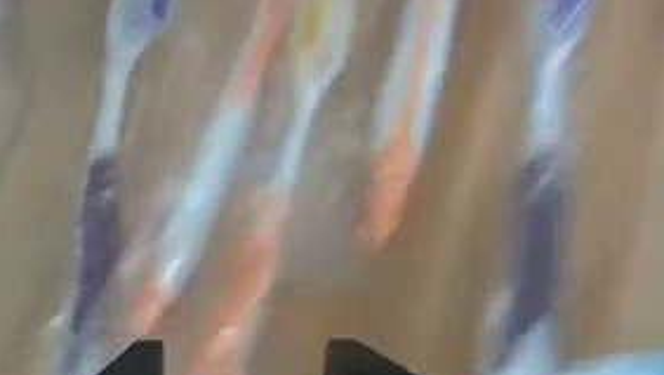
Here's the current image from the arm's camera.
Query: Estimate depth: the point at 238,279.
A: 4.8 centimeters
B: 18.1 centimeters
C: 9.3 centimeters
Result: B
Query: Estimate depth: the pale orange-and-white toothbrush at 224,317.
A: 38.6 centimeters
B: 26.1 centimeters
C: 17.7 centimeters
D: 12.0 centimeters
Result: C
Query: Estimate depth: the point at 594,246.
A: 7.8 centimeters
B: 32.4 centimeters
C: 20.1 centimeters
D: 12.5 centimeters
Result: C
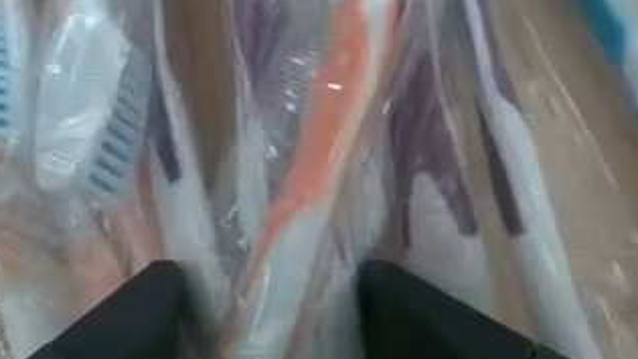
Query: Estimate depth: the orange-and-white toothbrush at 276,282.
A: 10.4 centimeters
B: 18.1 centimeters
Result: A
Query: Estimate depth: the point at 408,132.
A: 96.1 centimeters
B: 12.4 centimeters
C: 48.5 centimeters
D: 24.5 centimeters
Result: B
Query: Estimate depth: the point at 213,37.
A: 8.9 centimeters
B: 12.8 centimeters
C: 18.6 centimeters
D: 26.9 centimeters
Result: B
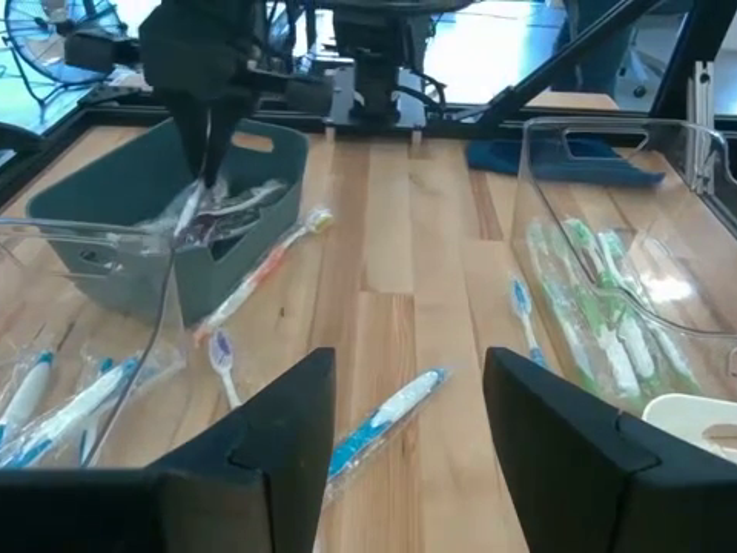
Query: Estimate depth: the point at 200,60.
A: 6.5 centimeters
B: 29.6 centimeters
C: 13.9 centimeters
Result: B
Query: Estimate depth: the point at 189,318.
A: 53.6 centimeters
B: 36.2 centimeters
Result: B
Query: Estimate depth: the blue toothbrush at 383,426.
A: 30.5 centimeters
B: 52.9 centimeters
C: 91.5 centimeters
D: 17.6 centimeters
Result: A
